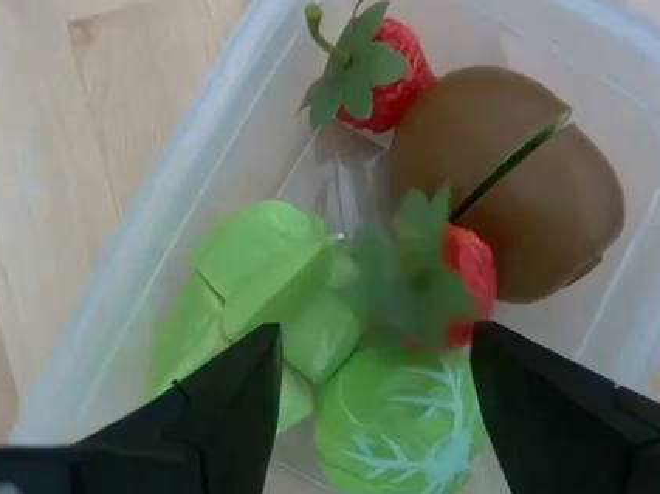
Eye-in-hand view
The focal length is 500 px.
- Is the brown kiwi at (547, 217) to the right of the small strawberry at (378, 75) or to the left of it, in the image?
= right
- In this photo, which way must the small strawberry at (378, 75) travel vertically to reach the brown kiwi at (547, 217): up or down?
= down
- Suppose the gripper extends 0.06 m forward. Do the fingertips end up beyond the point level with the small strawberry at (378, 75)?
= yep
